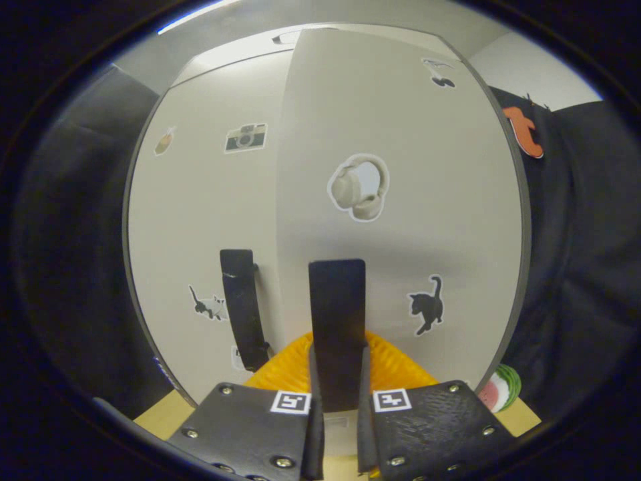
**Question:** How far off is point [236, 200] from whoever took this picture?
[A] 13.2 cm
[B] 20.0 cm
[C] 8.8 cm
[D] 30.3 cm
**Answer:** B

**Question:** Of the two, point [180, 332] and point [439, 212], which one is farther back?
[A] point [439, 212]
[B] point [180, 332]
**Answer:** B

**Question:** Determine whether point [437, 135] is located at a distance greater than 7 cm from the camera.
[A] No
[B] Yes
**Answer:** B

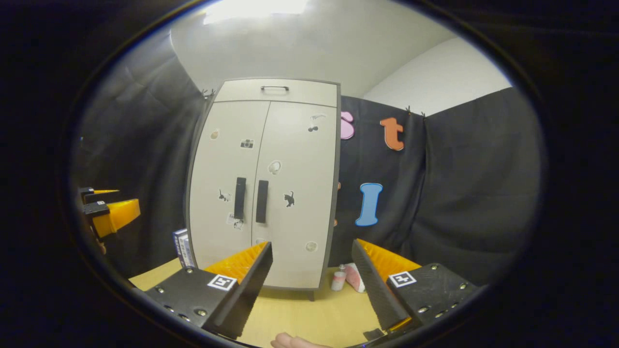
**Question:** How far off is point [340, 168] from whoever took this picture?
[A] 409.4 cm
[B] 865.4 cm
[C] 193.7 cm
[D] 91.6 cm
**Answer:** D

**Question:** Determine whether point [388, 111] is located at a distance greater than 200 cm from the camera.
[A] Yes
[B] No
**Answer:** B

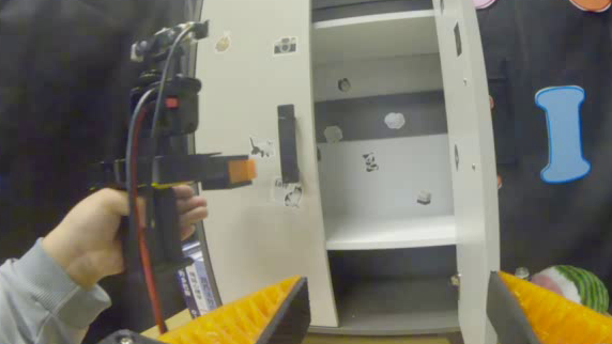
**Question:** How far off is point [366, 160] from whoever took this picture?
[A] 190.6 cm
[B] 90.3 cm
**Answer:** B

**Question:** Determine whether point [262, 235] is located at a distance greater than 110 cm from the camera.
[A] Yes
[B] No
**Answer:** B

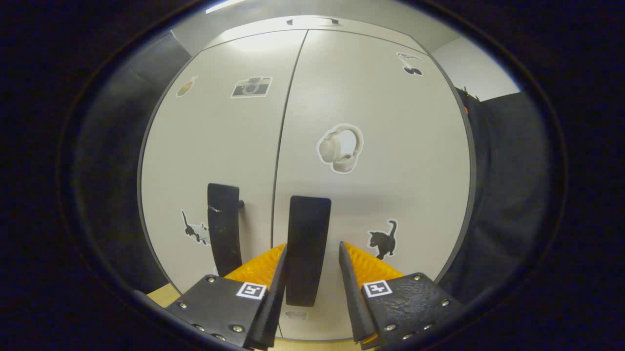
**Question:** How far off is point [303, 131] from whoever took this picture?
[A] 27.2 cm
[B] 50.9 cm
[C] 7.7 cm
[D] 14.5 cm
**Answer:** D

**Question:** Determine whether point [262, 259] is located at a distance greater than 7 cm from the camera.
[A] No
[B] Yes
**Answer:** B

